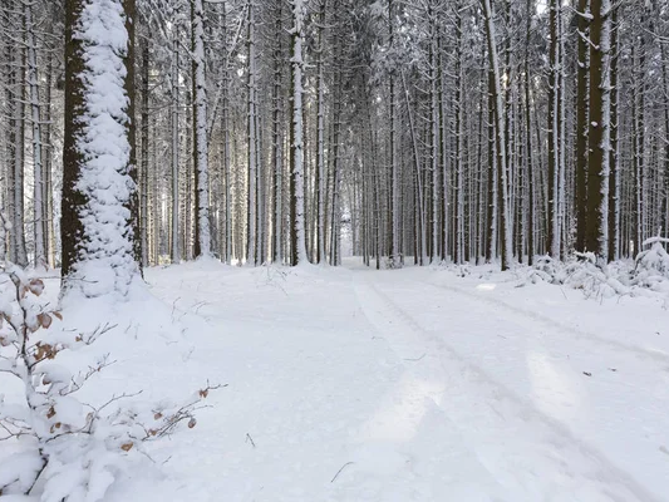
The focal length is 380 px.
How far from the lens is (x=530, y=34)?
55.3ft

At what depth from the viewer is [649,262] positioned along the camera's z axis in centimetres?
747

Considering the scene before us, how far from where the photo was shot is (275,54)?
1798 cm

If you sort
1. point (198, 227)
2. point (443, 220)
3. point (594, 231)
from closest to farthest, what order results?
point (594, 231) → point (198, 227) → point (443, 220)

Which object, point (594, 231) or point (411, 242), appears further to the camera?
point (411, 242)

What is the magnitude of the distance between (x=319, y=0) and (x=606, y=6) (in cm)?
1249

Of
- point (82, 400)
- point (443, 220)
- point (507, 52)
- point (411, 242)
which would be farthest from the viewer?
point (411, 242)

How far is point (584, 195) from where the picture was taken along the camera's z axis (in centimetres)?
1087

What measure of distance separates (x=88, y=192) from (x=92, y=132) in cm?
60

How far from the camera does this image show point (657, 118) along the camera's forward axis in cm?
2445

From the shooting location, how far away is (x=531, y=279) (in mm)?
8671

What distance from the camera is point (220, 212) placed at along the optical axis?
85.1 feet

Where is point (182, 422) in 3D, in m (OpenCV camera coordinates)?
(-0.89, 1.00, 2.24)

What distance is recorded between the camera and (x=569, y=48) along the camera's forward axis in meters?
19.9

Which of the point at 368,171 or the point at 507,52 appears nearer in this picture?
the point at 507,52

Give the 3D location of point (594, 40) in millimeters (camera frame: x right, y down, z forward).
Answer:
(5951, -4828, 8909)

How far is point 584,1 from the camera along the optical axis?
11279 millimetres

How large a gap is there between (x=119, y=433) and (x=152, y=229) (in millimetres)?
27030

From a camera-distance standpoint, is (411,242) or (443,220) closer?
(443,220)

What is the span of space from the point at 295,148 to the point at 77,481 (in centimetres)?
1203

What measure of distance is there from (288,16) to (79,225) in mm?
17150

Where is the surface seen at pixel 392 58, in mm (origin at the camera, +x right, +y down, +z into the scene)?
(2922, -9815, 19602)

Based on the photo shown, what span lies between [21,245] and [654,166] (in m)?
33.9
